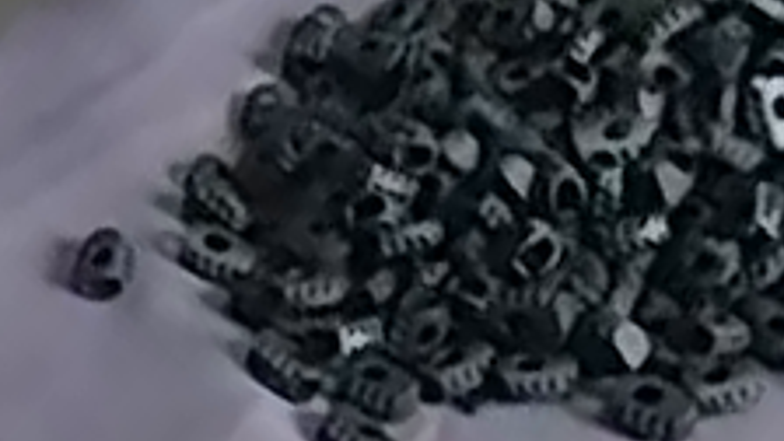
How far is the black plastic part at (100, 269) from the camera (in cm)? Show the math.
Endpoints: (100, 227), (100, 303)
Physical size ≈ 2.2 cm
Size in the image = 303 - 227 = 76 px
Focal length ≈ 1970 px
Depth = focal length * physical size / size in the image = 1970 * 2.2 / 76 = 57.0 cm
